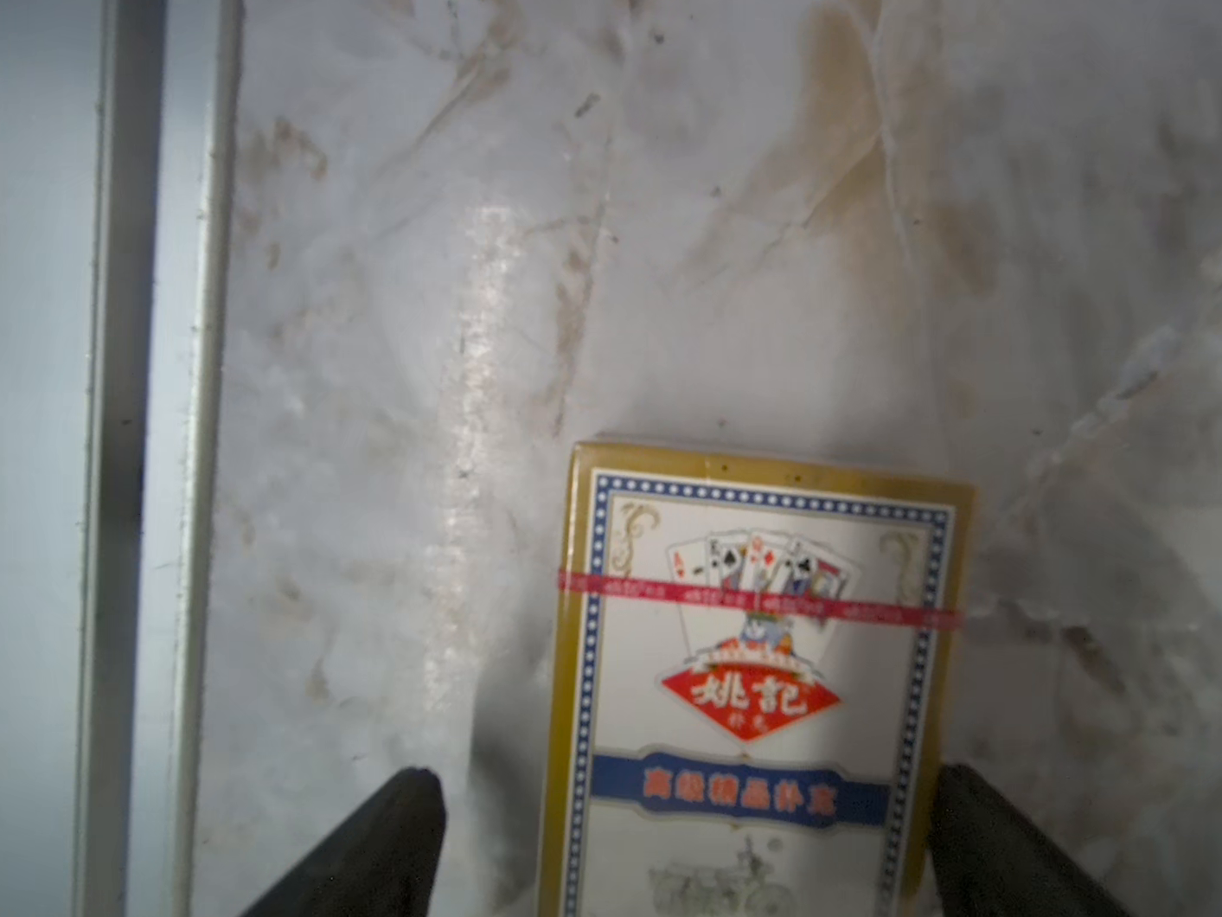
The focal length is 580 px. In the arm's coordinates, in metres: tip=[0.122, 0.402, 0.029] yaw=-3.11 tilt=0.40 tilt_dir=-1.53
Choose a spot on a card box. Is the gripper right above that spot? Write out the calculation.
Card box: at (755, 667)
Going straight down, the gripper lands at: (691, 795)
Gap right in the picture ≈ 0.009 m
Gap up in the picture ≈ 0.023 m
Picture right, in the arm's axes = (cos(yaw), sin(yaw)) = (cos(-3.11), sin(-3.11)) = (-1.000, -0.032)
Picture up, in the arm's axes = (-sin(yaw), cos(yaw)) = (0.032, -1.000)
Move = gap right · picture right + gap up · picture up = 0.009 · (-1.000, -0.032) + 0.023 · (0.032, -1.000) = (-0.008, -0.023) m
Target = tip + move = (0.122, 0.402) + (-0.008, -0.023) = (0.114, 0.379) m
Length of the move = √((-0.008)² + (-0.023)²) = 0.024 m
Lined up (within 0.02 m)? 0.024 ≥ 0.02, so no
